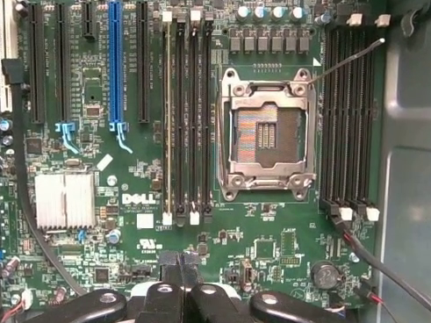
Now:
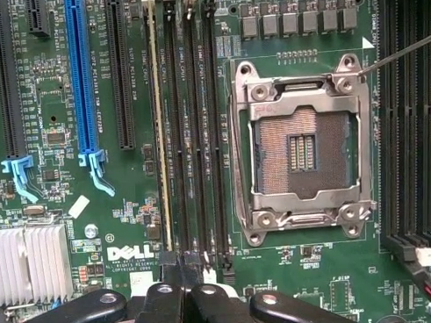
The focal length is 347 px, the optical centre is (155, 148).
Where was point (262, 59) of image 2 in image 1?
[243, 67]
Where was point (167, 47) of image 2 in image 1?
[177, 54]
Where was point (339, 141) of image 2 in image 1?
[293, 129]
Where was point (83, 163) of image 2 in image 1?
[112, 129]
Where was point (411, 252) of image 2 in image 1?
[335, 209]
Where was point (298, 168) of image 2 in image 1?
[263, 146]
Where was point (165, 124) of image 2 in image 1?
[171, 107]
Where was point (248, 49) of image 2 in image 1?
[234, 60]
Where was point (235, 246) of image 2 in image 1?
[215, 199]
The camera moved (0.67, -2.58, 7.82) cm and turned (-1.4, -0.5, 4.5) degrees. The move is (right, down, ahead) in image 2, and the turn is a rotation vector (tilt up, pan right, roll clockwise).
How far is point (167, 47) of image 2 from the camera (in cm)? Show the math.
In image 1: (177, 54)
Lens distortion: small
Corrected for the turn = (177, 54) rotated by (1.4, 0.5, -4.5) degrees = (172, 43)
Disparity in x = 172 - 167 = 5 px, too small to triangulate
Estimated depth: about 18.5 cm
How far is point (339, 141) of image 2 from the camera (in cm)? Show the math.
In image 1: (293, 129)
Lens distortion: small
Corrected for the turn = (293, 129) rotated by (1.4, 0.5, -4.5) degrees = (295, 109)
Disparity in x = 295 - 339 = -44 px
Pixels from centre = 295 - 155 = 140 px
Depth = (focal length * move right - pixels from centre * move ahead) / disparity = (347 * 0.67 - 140 * 7.82) / (-44) = (232.49 - 1094.8) / (-44) = -862.31 / (-44) = 19.6 cm
